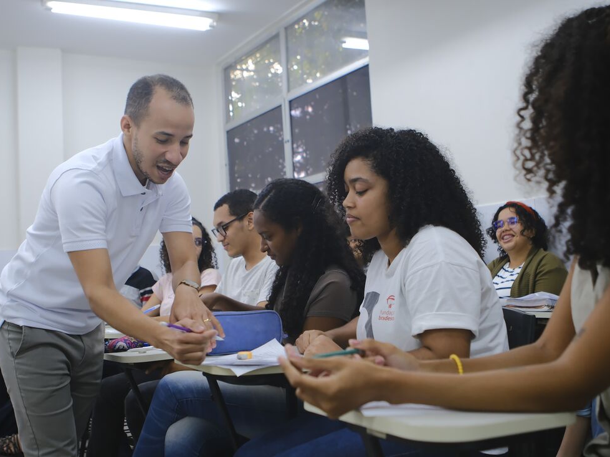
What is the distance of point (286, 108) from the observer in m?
5.96

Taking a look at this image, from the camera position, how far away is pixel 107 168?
177cm

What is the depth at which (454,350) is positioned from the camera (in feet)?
4.05

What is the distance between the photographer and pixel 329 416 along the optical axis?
866 mm

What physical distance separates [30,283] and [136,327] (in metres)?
0.45

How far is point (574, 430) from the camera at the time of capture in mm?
1945

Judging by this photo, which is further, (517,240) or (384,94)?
(384,94)

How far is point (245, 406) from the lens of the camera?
1.79 meters

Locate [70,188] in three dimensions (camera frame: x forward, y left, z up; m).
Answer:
(1.66, 0.64, 0.11)

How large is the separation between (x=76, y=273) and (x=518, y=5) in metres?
3.04

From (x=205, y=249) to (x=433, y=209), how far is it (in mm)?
2589

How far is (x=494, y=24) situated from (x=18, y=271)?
3122mm

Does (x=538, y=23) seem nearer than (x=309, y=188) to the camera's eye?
No

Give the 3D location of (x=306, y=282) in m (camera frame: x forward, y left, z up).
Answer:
(2.08, 0.00, -0.18)

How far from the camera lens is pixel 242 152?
6.77 meters

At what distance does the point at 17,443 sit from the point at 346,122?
356 centimetres

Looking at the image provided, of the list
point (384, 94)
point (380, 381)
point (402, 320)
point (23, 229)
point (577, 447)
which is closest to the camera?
point (380, 381)

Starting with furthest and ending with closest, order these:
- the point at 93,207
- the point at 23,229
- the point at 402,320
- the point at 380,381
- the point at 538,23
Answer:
1. the point at 23,229
2. the point at 538,23
3. the point at 93,207
4. the point at 402,320
5. the point at 380,381

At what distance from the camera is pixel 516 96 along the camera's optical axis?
357cm

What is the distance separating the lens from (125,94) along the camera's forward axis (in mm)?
6521

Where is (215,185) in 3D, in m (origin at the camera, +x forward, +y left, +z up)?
(7.07, 1.04, 0.50)

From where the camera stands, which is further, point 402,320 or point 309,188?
point 309,188

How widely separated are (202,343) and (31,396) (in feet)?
1.91
